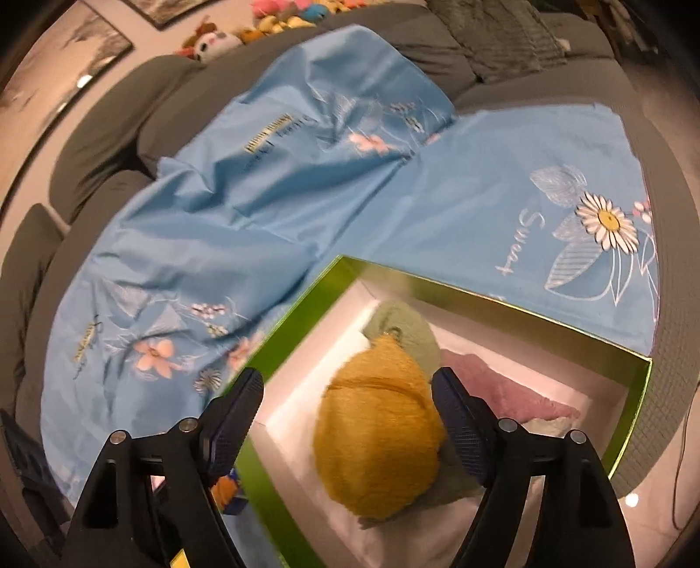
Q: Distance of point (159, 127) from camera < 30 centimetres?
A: No
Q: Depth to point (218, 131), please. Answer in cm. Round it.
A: It's about 41 centimetres away.
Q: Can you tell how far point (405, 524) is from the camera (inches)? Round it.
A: 5 inches.
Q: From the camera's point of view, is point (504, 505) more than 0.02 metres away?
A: Yes
